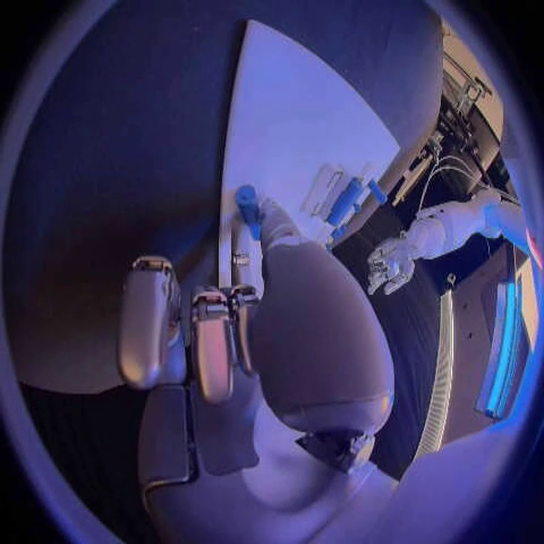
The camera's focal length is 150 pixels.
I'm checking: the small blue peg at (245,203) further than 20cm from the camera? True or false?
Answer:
false
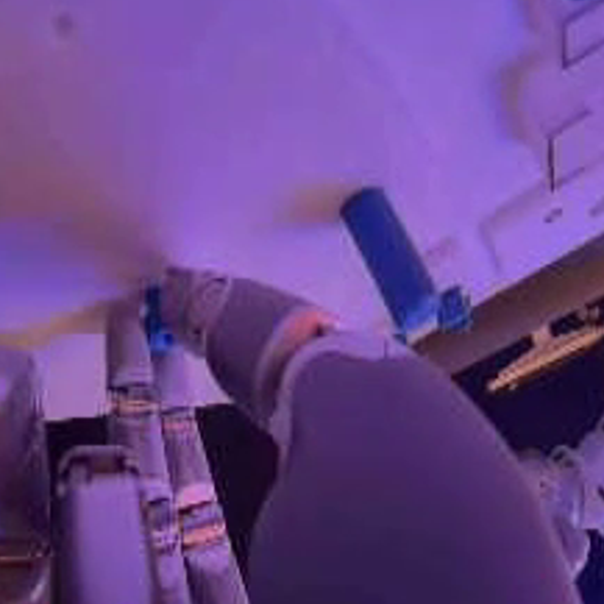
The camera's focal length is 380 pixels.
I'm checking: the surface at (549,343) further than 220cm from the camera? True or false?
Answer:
false
